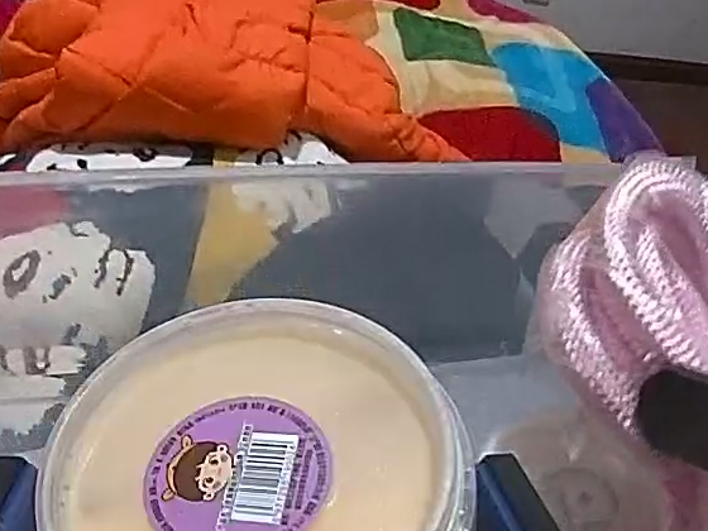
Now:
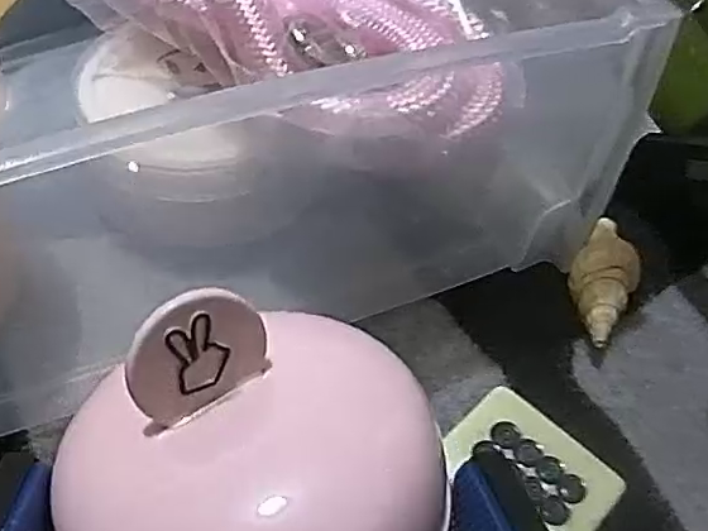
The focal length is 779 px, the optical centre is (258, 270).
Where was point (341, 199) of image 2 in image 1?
out of view
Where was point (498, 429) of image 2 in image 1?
out of view
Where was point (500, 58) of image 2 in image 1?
out of view
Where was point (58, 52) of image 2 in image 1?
hidden
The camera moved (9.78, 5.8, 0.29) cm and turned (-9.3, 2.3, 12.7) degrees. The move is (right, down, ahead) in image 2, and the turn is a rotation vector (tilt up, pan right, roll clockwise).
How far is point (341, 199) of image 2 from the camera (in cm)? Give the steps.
Match in image 1: out of view, so can't triangulate
Depth by eye ~ 13.9 cm
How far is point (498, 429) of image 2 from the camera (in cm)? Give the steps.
Match in image 1: out of view, so can't triangulate
Depth by eye ~ 14.0 cm
